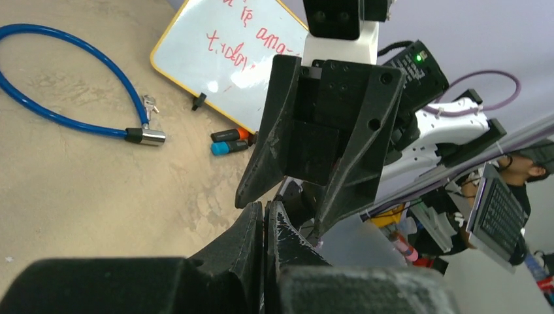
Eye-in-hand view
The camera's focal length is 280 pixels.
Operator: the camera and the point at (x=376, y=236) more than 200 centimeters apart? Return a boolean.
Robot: false
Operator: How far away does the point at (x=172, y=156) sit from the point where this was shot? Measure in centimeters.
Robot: 49.9 centimeters, roughly.
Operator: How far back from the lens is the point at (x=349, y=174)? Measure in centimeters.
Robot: Approximately 18.1 centimeters.
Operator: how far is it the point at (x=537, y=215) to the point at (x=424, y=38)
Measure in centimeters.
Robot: Straight line: 281.8 centimeters.
